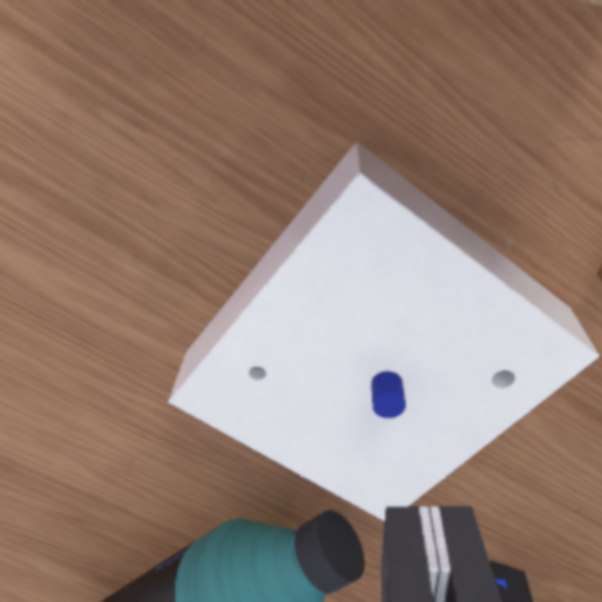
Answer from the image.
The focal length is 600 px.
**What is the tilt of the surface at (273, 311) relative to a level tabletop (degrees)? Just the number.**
0

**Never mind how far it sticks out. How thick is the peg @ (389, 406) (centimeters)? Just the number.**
1.2

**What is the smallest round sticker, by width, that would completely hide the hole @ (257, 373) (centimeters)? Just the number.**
0.7

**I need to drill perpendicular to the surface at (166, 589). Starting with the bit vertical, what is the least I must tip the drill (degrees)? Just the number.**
80

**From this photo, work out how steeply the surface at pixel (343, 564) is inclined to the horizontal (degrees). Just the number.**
89

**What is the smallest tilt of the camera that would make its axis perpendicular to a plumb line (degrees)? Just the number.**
58

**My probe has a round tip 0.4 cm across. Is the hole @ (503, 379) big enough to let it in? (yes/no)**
yes

